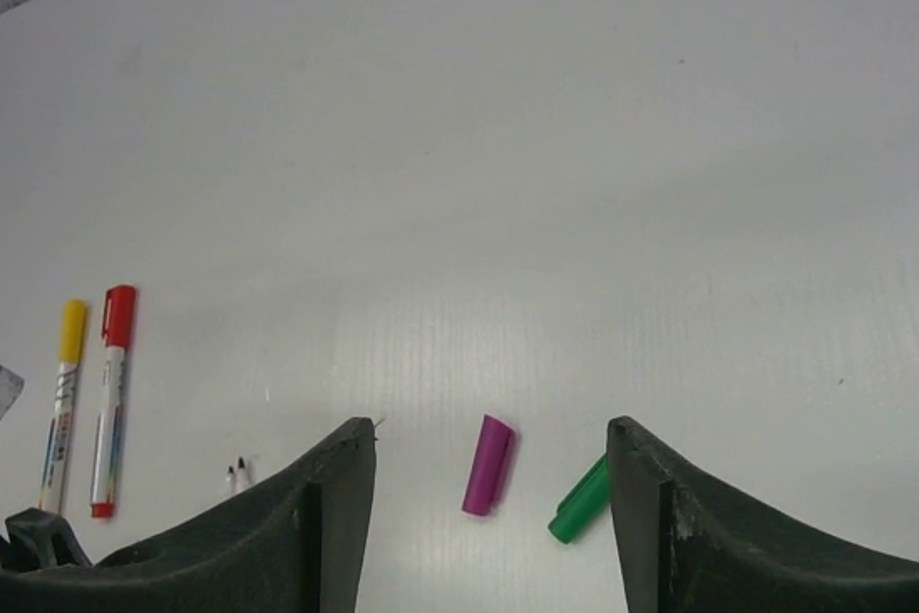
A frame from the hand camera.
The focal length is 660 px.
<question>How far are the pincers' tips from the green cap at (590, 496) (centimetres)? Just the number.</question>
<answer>12</answer>
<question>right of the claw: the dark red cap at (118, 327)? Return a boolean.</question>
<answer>false</answer>
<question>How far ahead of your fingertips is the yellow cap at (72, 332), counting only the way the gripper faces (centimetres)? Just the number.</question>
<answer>19</answer>
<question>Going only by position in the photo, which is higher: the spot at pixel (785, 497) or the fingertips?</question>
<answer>the fingertips</answer>
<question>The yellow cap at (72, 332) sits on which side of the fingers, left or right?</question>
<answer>left</answer>
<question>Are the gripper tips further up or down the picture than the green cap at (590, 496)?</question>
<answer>up</answer>
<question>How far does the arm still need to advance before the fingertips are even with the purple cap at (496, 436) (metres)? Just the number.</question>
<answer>0.07</answer>
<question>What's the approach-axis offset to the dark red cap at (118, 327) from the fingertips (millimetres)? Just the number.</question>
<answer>181</answer>
